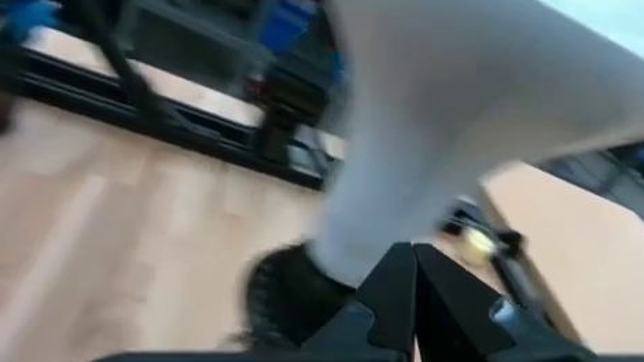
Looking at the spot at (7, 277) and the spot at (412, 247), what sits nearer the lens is the spot at (412, 247).
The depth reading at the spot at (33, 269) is 34.1 centimetres.
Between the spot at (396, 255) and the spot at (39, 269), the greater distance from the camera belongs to the spot at (39, 269).
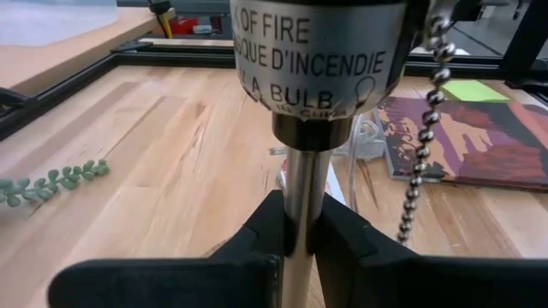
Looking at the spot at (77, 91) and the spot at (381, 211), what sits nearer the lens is the spot at (381, 211).
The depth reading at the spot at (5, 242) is 22.3 centimetres.
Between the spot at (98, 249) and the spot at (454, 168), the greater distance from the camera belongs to the spot at (454, 168).
